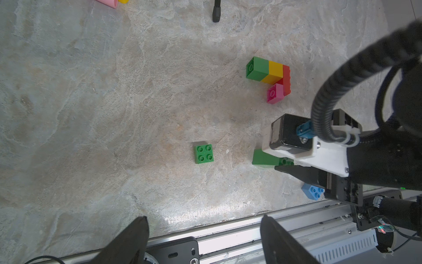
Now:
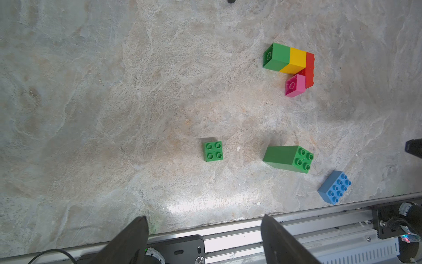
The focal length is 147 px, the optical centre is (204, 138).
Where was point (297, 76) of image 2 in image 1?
[276, 85]
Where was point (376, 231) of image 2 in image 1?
[355, 224]
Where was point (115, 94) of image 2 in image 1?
[108, 102]
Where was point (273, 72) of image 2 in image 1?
[255, 82]
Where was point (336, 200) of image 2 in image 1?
[318, 196]
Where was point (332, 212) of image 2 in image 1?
[316, 208]
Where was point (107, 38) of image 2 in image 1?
[101, 50]
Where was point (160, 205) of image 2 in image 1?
[154, 208]
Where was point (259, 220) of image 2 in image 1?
[250, 219]
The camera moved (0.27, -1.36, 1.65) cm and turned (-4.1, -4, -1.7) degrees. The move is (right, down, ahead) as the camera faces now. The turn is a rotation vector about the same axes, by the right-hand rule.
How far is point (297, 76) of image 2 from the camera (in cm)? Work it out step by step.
Same point in image 1: (276, 85)
Lens distortion: small
Corrected for the turn = (276, 85) rotated by (4.1, 4, 1.7) degrees = (293, 73)
Parallax in x = 293 - 297 = -4 px, too small to triangulate
Estimated depth ≈ 29.3 cm
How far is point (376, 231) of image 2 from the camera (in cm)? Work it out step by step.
Same point in image 1: (355, 224)
Lens distortion: small, but non-square pixels can throw off triangulation
Estimated depth ≈ 34.0 cm
